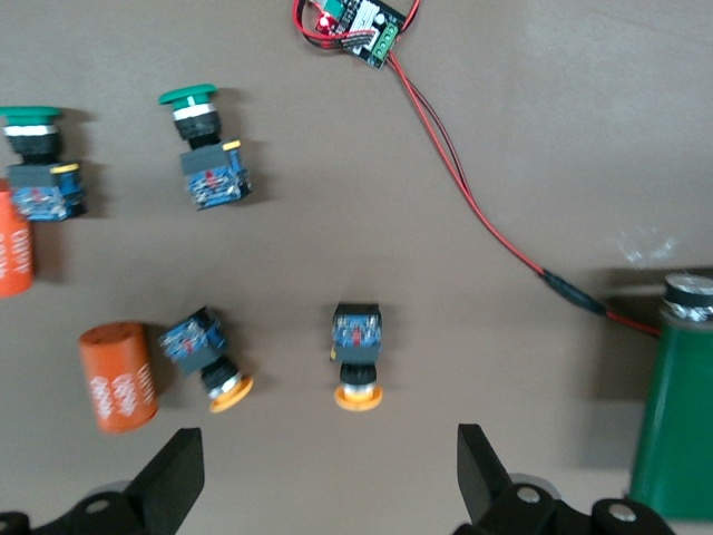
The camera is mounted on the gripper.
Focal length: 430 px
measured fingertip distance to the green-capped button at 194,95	231 mm.
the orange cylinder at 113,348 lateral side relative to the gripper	Left.
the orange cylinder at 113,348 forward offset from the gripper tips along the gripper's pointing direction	162 mm.
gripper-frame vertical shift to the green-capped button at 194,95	166 mm up.
